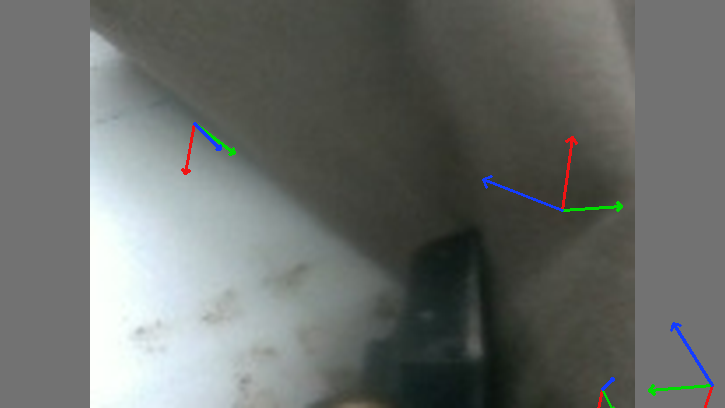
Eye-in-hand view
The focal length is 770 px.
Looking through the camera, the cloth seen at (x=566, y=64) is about 83 mm away.
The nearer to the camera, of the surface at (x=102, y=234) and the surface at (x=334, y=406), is the surface at (x=334, y=406).
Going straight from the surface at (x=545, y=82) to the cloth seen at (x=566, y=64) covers 3 mm.
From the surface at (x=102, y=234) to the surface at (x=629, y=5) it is 88 mm.
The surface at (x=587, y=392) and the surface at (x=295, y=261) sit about 55 mm from each other.
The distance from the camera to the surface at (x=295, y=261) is 116 mm.
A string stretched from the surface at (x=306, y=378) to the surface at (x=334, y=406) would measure 32 mm.
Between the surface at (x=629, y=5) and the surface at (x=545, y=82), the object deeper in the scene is the surface at (x=629, y=5).
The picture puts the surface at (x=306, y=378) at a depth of 107 mm.
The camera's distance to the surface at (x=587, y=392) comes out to 72 mm.
